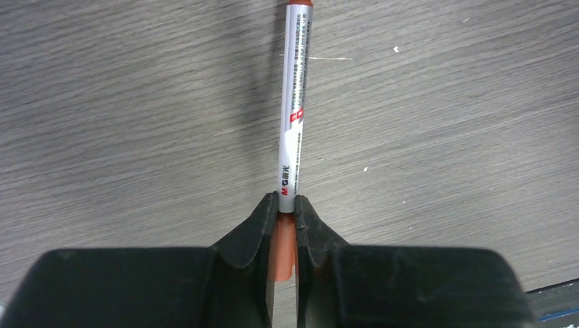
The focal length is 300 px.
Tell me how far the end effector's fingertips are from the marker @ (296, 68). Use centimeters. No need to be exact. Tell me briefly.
That's about 6 centimetres.
